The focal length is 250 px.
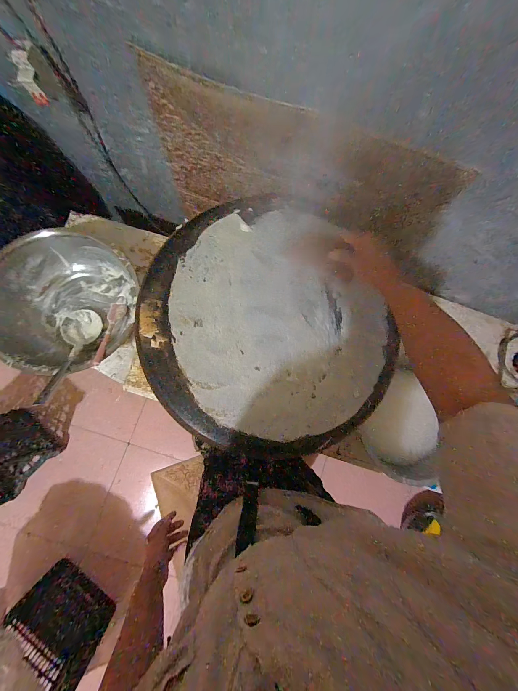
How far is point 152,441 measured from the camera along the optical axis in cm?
126.8

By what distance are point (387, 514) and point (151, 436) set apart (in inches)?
43.63

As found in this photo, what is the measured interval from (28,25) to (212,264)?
54.6 cm

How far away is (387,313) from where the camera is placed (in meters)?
0.528

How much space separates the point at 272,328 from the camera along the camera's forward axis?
0.500 m

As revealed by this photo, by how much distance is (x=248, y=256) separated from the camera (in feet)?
1.675

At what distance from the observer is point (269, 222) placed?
0.523 meters

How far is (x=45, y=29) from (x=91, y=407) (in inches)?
50.53

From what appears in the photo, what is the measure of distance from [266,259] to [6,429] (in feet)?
4.555

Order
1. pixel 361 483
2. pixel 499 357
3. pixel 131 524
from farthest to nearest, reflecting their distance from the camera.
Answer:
pixel 131 524 > pixel 361 483 > pixel 499 357

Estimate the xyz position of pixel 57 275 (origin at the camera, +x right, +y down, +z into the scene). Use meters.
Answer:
(-0.606, -0.210, 0.742)

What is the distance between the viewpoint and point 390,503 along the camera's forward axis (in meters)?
0.936

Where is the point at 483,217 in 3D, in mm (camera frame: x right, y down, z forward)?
(531, -303, 582)

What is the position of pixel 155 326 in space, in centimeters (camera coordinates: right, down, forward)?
(-20.5, -3.8, 48.6)

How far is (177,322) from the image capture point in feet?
1.590

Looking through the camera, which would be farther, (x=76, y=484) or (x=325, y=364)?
(x=76, y=484)

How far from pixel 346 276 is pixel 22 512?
5.579ft

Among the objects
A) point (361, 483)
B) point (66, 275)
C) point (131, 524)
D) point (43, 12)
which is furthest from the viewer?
point (131, 524)

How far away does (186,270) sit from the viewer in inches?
19.47

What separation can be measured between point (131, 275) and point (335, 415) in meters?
0.638

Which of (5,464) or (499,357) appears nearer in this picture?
(499,357)

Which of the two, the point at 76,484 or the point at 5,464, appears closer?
the point at 5,464

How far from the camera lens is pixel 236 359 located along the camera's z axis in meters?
0.486
